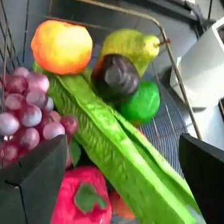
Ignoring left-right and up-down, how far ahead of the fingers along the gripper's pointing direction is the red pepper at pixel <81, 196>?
Estimated 5.6 centimetres.
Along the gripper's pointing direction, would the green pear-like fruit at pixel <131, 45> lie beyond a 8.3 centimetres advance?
yes
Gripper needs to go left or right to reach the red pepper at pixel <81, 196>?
Left, that's it.
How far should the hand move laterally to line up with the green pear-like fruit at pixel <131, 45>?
It's 1.7 centimetres right.
